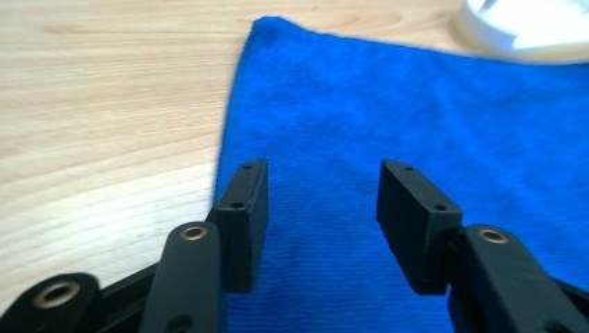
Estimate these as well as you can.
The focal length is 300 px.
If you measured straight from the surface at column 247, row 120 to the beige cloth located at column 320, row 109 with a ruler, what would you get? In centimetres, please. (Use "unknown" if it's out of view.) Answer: unknown
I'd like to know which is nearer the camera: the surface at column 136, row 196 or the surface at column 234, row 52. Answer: the surface at column 136, row 196
